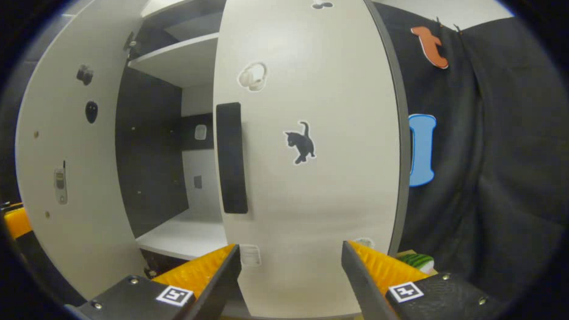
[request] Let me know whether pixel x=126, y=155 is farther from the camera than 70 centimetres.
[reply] No.
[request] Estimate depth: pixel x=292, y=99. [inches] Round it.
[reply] It's about 9 inches away.
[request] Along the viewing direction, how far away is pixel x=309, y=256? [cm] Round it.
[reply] 25 centimetres from the camera.
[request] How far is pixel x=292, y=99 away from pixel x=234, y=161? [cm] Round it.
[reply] About 11 centimetres, straight-line.
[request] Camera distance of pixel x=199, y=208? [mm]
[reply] It's about 551 millimetres away.
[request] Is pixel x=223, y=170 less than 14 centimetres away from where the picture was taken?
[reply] No.
